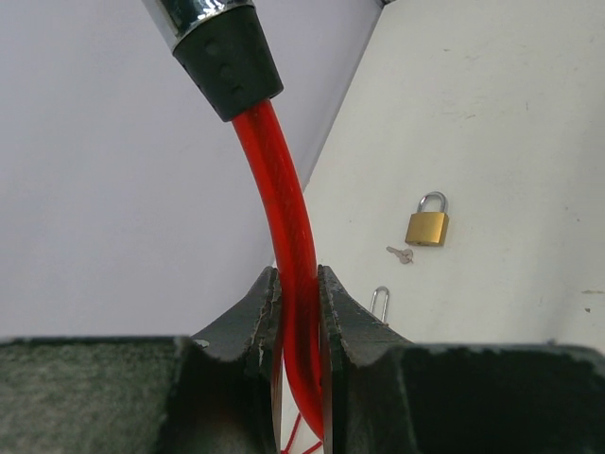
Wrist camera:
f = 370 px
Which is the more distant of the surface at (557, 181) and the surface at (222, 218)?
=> The surface at (222, 218)
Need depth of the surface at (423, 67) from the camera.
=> 58.8 centimeters
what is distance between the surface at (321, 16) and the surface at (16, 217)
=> 61.0 centimeters
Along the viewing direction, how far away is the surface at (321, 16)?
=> 70.4 centimeters
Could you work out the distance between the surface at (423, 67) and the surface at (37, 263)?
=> 63.7 centimeters
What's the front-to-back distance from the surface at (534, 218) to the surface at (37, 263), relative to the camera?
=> 11.5 centimeters
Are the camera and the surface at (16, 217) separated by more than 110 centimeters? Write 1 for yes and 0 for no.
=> 0
